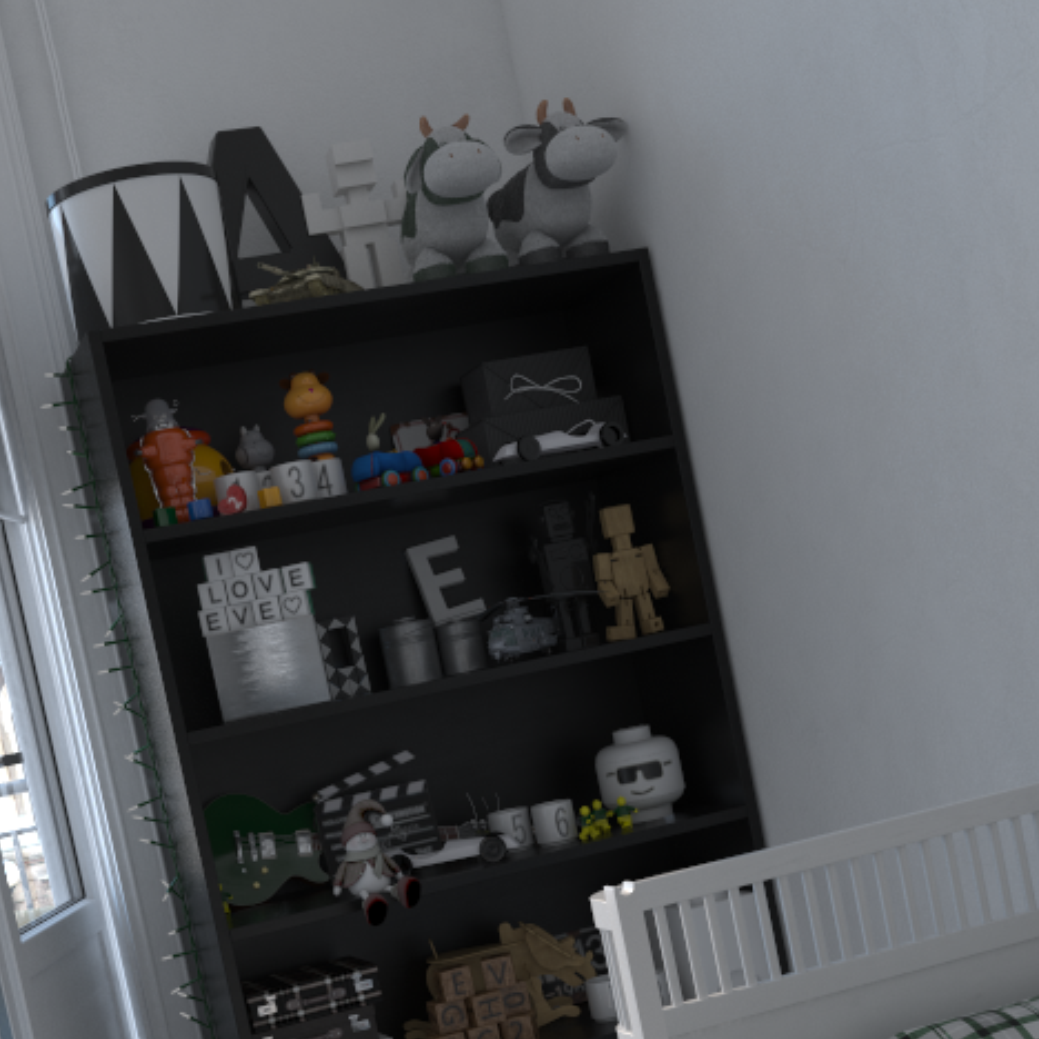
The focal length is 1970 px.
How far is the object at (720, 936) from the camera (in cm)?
332.1
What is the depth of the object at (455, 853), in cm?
316.6
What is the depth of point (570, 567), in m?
3.273
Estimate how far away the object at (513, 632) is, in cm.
323.3
